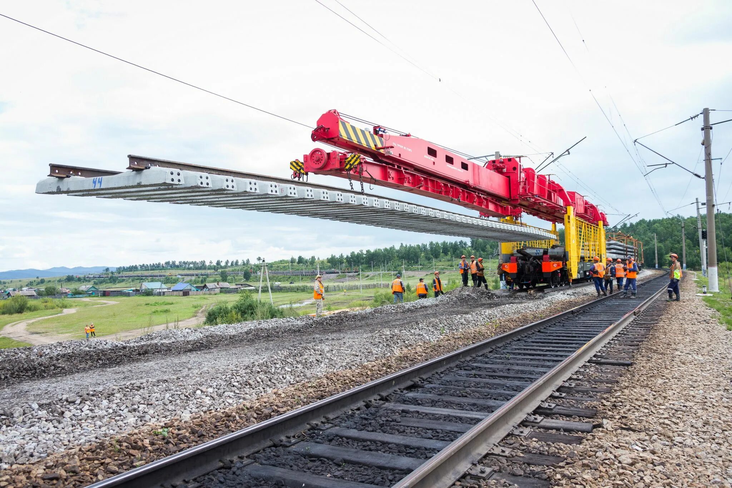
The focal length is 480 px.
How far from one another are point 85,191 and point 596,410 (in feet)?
24.9

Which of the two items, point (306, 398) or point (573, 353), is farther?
point (573, 353)

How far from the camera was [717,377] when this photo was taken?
19.3 ft

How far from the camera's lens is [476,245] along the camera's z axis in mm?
66750

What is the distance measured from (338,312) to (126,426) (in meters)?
12.1

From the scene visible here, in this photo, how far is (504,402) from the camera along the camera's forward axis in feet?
15.5

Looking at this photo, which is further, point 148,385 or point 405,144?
point 405,144

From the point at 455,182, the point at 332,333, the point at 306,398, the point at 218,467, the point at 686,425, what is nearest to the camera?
the point at 218,467

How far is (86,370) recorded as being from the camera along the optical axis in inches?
288

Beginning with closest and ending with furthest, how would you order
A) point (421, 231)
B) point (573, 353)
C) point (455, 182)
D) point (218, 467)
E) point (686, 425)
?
point (218, 467) → point (686, 425) → point (573, 353) → point (455, 182) → point (421, 231)

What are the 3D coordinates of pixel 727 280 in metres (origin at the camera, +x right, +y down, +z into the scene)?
(23.41, 2.38, 30.95)

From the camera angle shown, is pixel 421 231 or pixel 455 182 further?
pixel 421 231

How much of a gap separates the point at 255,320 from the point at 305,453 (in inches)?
399

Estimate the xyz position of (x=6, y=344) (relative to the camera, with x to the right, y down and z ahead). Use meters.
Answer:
(-7.26, 2.04, 9.66)

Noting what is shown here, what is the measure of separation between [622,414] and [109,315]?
52.6 ft

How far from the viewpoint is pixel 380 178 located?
11.7 metres

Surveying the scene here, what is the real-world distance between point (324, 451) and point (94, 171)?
6239mm

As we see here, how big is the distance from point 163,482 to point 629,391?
4.72 meters

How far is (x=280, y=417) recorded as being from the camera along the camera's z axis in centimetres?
410

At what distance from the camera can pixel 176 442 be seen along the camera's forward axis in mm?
4094

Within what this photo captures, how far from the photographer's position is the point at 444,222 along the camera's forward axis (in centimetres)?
1453

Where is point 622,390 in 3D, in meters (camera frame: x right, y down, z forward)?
(2.82, 1.62, 5.26)

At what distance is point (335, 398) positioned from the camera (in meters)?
4.62
